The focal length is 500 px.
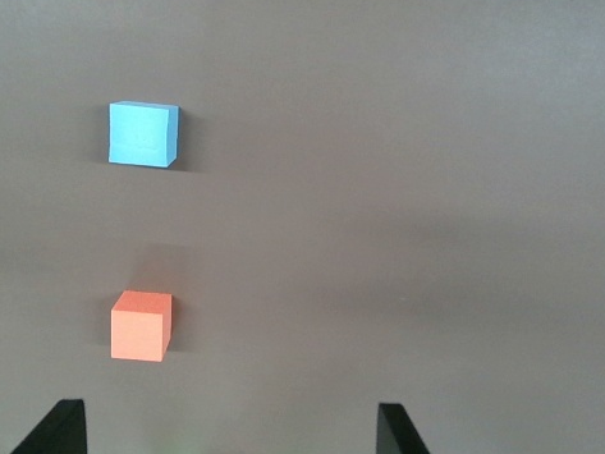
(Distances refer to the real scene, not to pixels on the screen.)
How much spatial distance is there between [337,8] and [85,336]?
0.503 metres

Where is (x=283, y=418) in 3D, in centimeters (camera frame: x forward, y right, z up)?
(68.1, -2.7, -26.6)

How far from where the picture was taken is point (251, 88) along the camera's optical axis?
554 millimetres

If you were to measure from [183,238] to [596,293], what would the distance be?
53.5 centimetres

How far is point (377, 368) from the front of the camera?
670 mm

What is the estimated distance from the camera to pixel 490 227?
62.4 centimetres

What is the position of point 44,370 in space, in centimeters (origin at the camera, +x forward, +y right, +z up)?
(63.2, -34.4, -19.1)

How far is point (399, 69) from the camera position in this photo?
0.562 m

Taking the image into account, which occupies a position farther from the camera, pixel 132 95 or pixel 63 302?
pixel 63 302

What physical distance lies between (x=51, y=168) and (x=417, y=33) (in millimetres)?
442

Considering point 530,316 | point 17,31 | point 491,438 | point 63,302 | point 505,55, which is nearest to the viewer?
point 17,31

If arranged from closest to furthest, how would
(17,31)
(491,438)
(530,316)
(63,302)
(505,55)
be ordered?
(17,31), (505,55), (63,302), (530,316), (491,438)

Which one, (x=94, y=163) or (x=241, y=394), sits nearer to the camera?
(x=94, y=163)

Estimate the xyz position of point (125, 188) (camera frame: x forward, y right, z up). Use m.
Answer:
(0.574, -0.209, 0.045)

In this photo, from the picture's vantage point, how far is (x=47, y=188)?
566mm

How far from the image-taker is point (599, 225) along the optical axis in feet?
2.084

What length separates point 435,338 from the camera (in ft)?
2.174

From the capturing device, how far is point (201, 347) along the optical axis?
0.640m

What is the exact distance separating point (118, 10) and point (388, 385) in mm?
570

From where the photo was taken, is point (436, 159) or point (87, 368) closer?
point (436, 159)

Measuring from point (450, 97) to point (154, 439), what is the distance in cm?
59.1

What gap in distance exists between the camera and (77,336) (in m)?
0.622

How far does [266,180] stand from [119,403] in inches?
14.45
